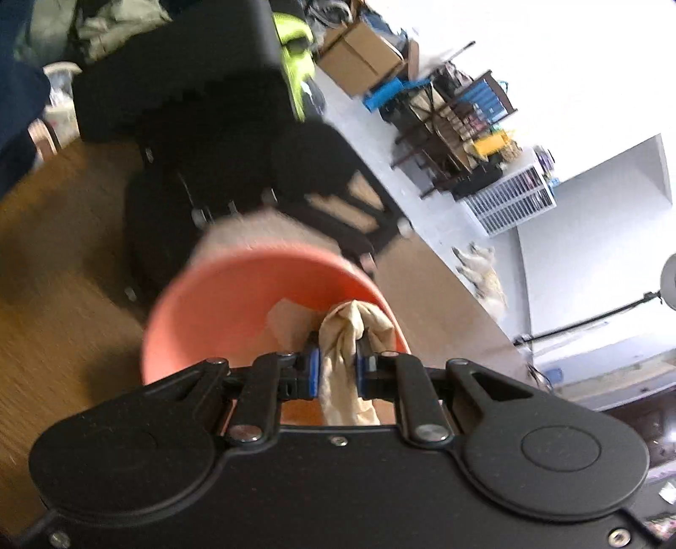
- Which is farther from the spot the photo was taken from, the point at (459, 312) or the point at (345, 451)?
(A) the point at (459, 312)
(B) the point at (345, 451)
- (A) the point at (459, 312)
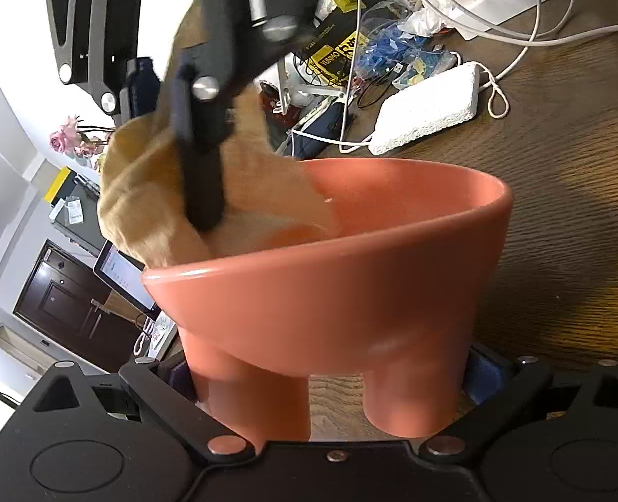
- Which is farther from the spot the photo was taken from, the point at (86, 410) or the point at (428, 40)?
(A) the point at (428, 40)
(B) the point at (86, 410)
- (A) the point at (428, 40)
